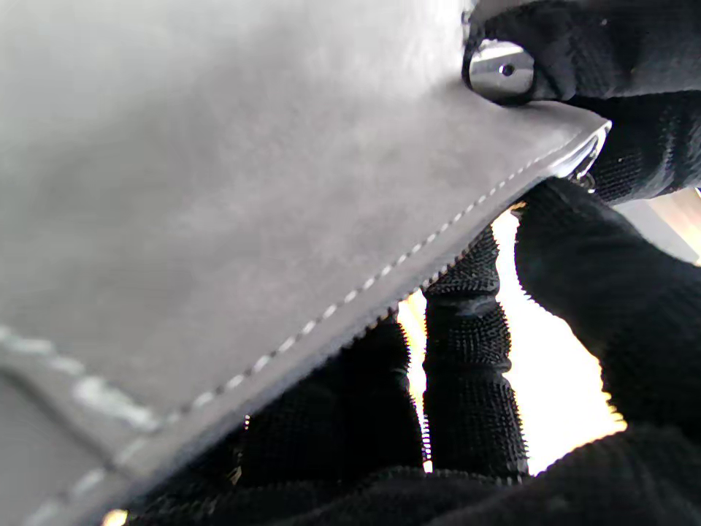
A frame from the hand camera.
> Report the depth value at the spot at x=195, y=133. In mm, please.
69
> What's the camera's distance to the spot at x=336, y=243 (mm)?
73
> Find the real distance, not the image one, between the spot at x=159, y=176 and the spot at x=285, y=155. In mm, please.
22
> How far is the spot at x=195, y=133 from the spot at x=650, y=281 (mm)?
77
